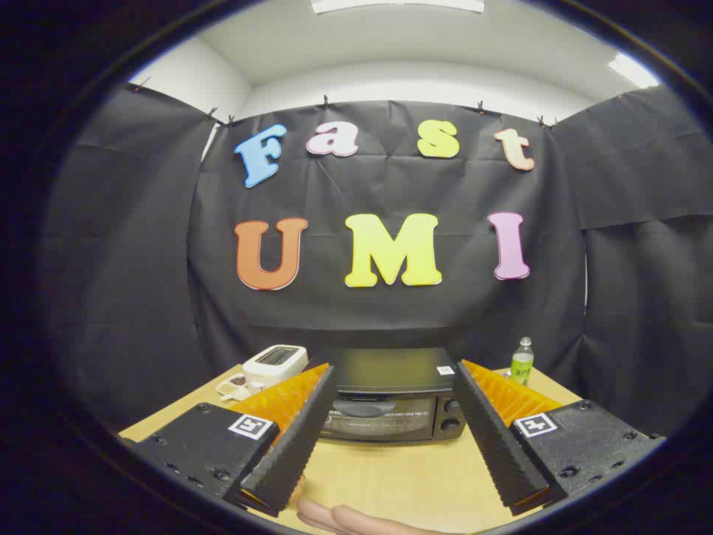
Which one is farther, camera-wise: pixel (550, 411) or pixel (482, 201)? Pixel (482, 201).
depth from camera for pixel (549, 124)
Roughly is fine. 845 mm.
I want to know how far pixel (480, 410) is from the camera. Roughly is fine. 78 mm.
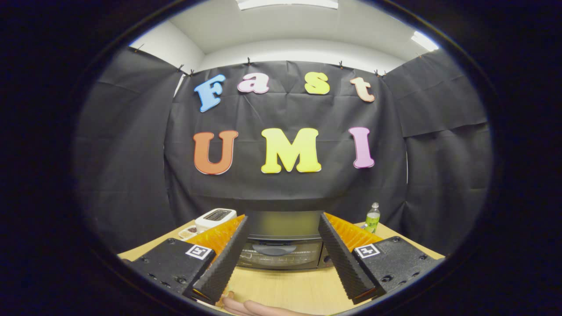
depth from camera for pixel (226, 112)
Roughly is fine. 886 mm.
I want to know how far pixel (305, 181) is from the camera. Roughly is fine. 805 mm.
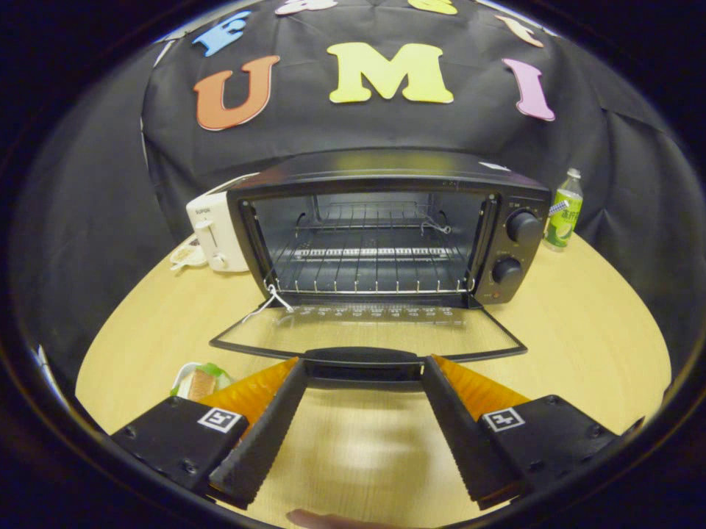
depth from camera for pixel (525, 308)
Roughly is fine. 259 mm.
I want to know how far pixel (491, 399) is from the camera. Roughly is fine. 75 mm.
